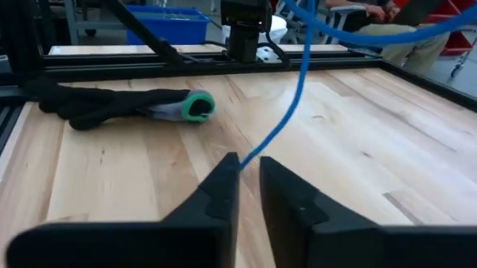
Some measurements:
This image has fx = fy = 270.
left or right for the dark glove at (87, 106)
Going by the photo, left.
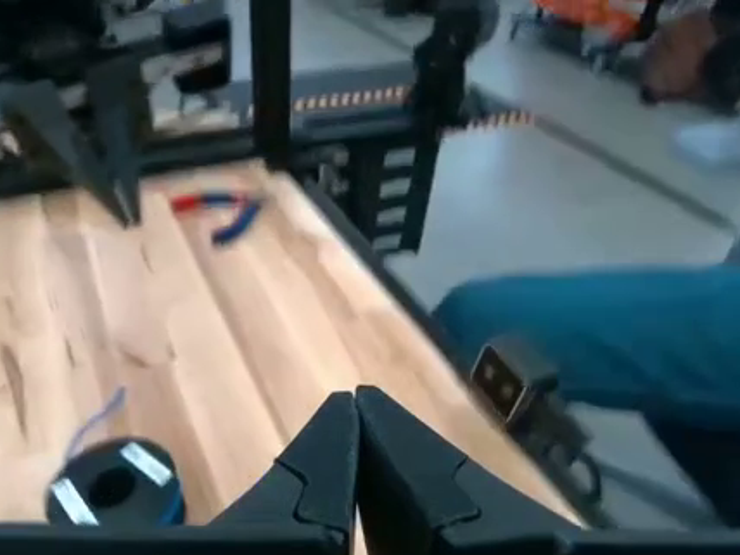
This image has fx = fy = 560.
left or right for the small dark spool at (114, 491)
Going by the photo, left.
